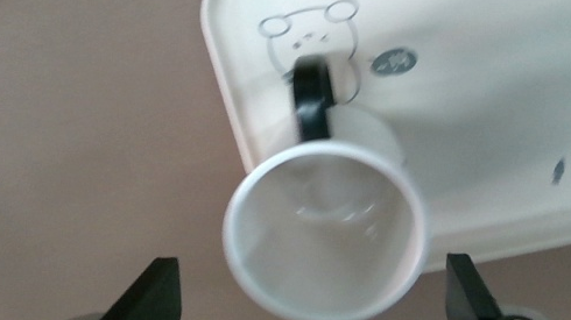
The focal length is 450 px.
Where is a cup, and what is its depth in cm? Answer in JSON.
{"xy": [325, 224], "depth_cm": 29.2}
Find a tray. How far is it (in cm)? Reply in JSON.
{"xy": [524, 32], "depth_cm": 27.2}
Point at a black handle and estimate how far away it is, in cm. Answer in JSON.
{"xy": [312, 96], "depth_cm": 21.0}
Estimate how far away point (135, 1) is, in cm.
27.0
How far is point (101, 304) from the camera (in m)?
0.321
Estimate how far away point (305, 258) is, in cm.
25.4
